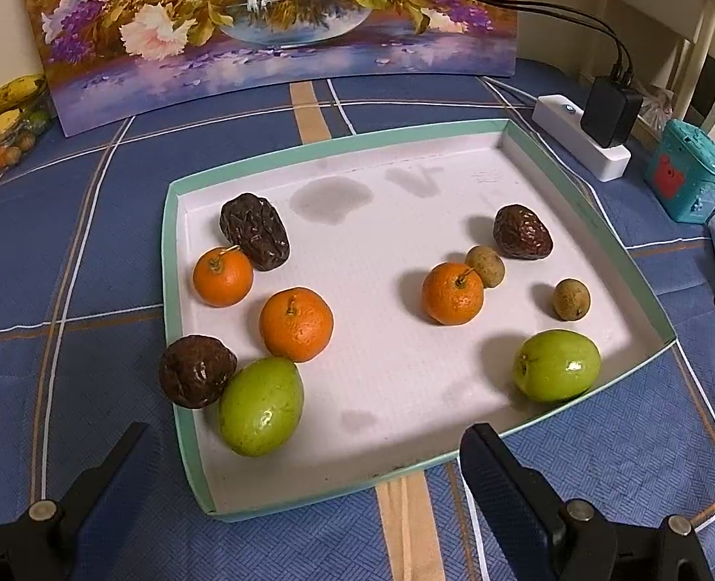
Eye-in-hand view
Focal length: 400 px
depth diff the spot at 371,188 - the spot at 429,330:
7.1 cm
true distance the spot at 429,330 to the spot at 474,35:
40.7 cm
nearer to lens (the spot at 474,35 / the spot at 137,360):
the spot at 137,360
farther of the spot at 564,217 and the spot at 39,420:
the spot at 564,217
